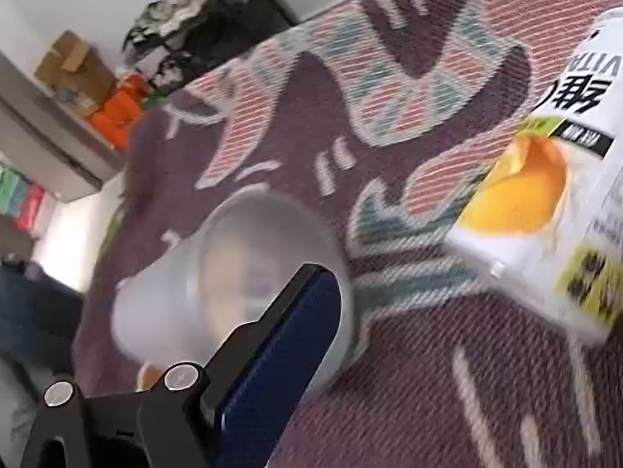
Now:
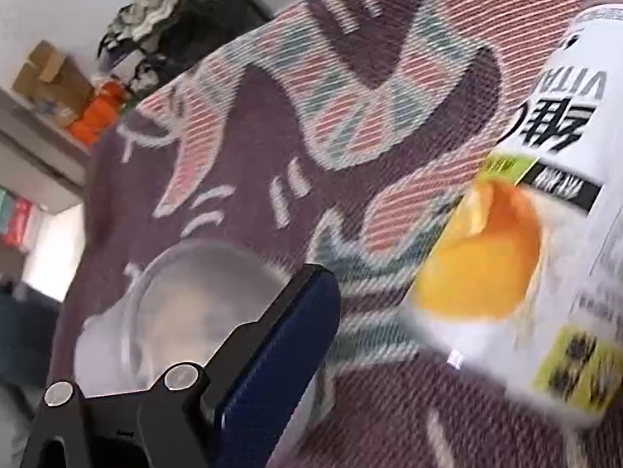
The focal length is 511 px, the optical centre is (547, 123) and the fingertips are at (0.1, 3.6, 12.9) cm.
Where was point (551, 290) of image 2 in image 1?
[572, 214]
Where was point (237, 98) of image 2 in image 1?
[289, 82]
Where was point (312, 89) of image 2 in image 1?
[360, 76]
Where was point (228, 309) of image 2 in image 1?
[273, 264]
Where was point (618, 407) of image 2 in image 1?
[621, 340]
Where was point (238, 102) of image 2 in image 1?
[290, 86]
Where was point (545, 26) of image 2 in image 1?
[570, 30]
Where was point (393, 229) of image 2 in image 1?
[432, 195]
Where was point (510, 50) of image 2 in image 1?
[539, 49]
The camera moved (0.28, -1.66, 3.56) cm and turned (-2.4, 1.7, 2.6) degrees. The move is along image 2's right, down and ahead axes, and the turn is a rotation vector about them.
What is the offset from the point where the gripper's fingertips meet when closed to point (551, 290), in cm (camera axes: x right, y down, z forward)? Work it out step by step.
Match in image 1: (572, 214)
Lens distortion: small
Corrected for the turn = (572, 214) rotated by (2.4, -1.7, -2.6) degrees = (560, 191)
Disparity in y = 191 − 290 = -99 px
Pixels from centre = 191 − 123 = 68 px
Depth = (focal length × move down − pixels from centre × move ahead) ÷ disparity = (511 × (-1.66) − 68 × 3.56) ÷ (-99) = (-848.26 − 242.08) ÷ (-99) = -1090.34 ÷ (-99) = 11.0 cm
Right of the camera = (x − centre x) × depth ÷ focal length = (551 − 547) × 11.0 ÷ 511 = 0.1 cm
Down from the camera = (y − centre y) × depth ÷ focal length = (290 − 123) × 11.0 ÷ 511 = 3.6 cm
From the fingertips = (right, down, depth) − fingertips = (0.1, 3.6, 11.0) − (0.1, 3.6, 12.9) = (0.0, 0.0, -1.9) cm
Would closing now pinch that exact spot? yes
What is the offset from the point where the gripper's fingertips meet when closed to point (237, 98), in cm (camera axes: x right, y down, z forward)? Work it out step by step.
Match in image 1: (289, 82)
Lens distortion: too large to triangulate
Estimated depth ≈ 25.8 cm
Right of the camera ≈ -18.0 cm
Down from the camera ≈ -1.5 cm
From the fingertips = (right, down, depth) − fingertips = (-18.0, -1.5, 25.8) − (0.1, 3.6, 12.9) = (-18.1, -5.1, 12.9) cm
Would closing now pinch that exact spot? no
